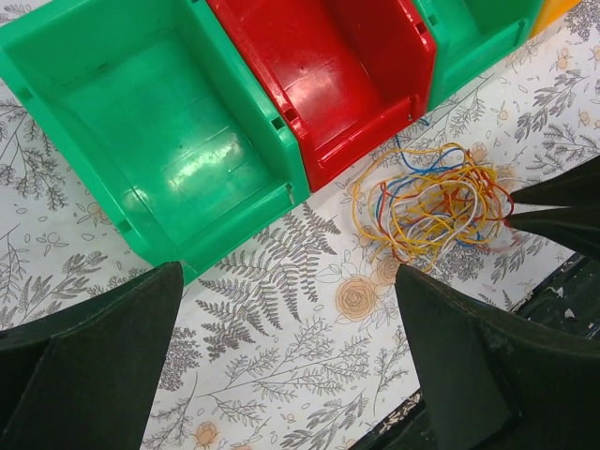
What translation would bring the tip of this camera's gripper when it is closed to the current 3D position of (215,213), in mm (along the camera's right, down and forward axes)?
(-62, -30, 150)

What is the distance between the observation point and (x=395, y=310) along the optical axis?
34.3 centimetres

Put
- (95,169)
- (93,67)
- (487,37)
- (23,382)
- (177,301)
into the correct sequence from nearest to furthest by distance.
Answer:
1. (23,382)
2. (177,301)
3. (95,169)
4. (93,67)
5. (487,37)

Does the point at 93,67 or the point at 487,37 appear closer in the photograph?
the point at 93,67

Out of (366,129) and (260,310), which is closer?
(366,129)

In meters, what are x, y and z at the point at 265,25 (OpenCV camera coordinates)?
(-0.022, -0.167, 0.301)

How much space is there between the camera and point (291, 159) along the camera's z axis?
0.243m

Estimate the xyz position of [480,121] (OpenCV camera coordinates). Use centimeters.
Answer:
(18.2, -10.3, 35.2)

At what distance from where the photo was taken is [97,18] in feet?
0.720

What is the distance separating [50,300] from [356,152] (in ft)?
0.862

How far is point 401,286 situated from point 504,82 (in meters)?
0.317

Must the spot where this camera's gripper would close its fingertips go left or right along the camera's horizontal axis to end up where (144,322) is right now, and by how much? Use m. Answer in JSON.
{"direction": "left", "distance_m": 0.044}

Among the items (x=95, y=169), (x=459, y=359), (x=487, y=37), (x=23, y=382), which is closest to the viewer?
(x=23, y=382)

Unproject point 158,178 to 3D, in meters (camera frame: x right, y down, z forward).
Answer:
(-0.105, -0.039, 0.288)

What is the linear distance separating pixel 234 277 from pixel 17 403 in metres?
0.248

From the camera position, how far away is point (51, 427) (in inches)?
2.79

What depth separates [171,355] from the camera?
0.301m

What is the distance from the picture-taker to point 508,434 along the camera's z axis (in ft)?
0.245

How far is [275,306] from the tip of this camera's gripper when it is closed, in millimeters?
176

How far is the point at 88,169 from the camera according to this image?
0.686 ft

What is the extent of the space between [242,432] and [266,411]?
27mm

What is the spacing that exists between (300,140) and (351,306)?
167mm

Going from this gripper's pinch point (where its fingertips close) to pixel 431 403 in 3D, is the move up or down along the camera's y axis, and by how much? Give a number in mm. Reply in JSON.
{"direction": "down", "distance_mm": 36}

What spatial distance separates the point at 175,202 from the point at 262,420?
0.662 ft

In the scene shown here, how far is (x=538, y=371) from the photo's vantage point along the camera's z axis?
0.064m

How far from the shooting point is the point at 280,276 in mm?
317
